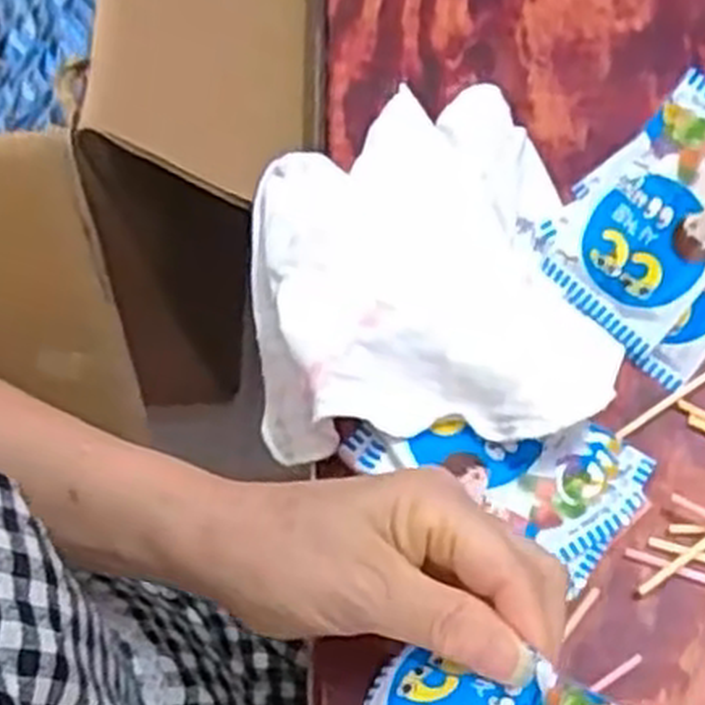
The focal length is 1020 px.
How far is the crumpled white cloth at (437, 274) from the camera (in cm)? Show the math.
Edges: (406, 86), (406, 437)
Actual size ≈ 15.2 cm
Size in the image = 437 − 86 = 351 px
Distance = focal length × actual size / size in the image = 1020 × 15.2 / 351 = 44.2 cm
